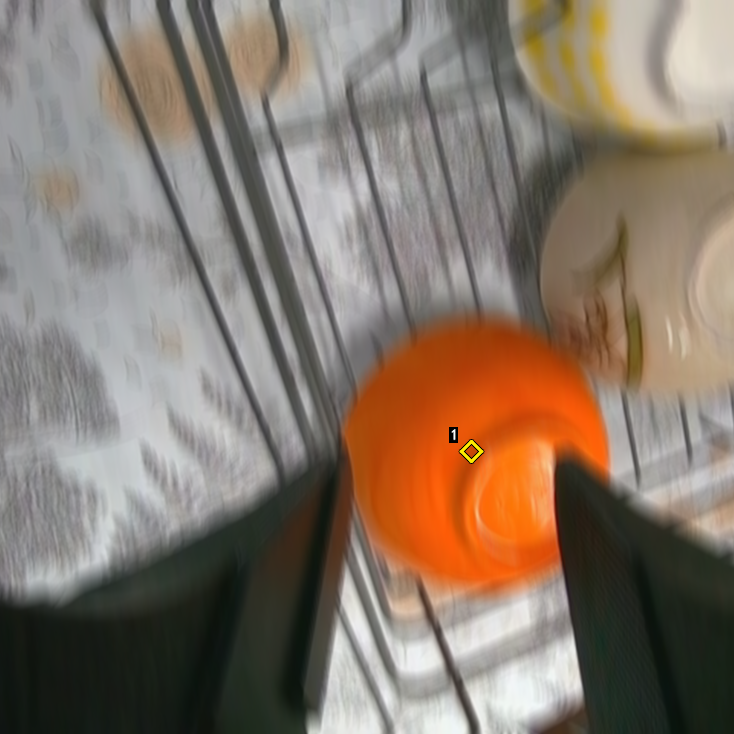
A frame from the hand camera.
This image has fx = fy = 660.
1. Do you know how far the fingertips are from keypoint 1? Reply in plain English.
7.9 cm in a straight line.
